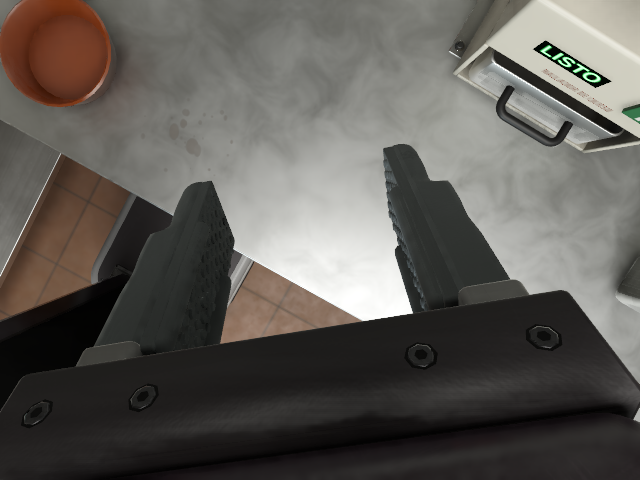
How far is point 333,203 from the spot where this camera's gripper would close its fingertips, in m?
0.381

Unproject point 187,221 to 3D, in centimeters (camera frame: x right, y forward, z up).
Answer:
(-4.1, 12.6, 0.6)

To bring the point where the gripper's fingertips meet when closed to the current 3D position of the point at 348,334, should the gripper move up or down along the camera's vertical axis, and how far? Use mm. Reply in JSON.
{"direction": "down", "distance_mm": 31}

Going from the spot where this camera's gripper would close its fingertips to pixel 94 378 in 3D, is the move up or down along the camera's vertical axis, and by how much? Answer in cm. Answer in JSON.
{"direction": "down", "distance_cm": 3.9}

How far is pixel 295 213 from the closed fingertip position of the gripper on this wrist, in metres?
0.381

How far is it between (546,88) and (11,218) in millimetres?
1410

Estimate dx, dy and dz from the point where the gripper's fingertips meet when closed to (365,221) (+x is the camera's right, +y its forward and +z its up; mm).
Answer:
(65, 381, 8)

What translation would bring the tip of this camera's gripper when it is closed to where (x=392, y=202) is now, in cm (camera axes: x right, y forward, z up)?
(2.7, -3.6, -0.5)

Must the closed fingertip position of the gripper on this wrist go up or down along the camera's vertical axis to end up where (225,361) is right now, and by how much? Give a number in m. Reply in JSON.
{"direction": "down", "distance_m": 0.036}

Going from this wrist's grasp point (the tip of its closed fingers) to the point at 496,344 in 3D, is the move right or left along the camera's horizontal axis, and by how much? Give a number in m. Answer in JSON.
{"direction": "right", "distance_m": 0.032}

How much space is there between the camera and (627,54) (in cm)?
32.2

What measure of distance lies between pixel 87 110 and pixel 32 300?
4.102ft

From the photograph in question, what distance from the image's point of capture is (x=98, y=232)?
1434mm

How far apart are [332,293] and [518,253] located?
0.251m

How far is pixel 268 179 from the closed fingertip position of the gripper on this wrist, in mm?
385

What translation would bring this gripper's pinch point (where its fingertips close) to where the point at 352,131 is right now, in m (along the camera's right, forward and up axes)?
(0.047, 0.369, 0.122)

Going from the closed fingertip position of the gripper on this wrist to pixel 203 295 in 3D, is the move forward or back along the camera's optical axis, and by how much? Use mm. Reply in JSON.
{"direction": "back", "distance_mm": 33}

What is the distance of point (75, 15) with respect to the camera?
1.635 feet

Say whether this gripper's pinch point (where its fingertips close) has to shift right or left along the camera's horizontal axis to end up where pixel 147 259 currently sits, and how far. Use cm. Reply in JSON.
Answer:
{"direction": "left", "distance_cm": 4.1}

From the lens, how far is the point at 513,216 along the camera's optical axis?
1.753 feet
